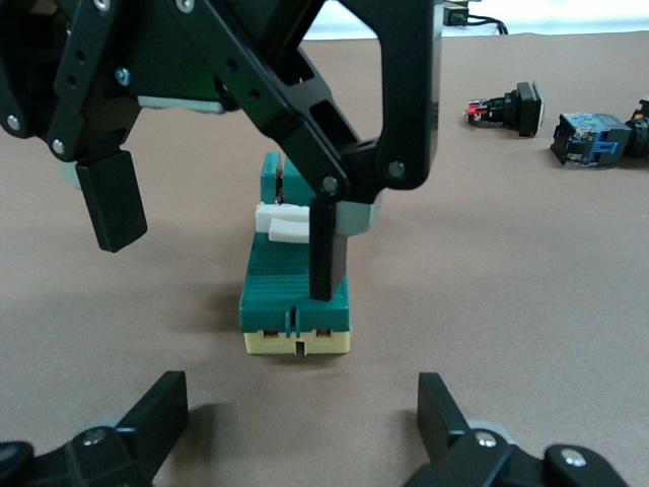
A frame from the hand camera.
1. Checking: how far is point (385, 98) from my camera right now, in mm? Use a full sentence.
In this image, the depth of point (385, 98) is roughly 103 mm.
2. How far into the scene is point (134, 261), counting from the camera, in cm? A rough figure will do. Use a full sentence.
From the viewpoint of this photo, point (134, 261) is 22 cm away.
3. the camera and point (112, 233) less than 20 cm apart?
Yes
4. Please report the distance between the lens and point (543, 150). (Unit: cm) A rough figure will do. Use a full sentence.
In camera coordinates, point (543, 150) has a depth of 33 cm.
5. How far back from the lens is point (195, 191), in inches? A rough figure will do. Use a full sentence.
The distance from the camera to point (195, 191) is 11 in.
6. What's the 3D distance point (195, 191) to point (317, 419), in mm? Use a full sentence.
The estimated distance from point (317, 419) to point (195, 191) is 190 mm.
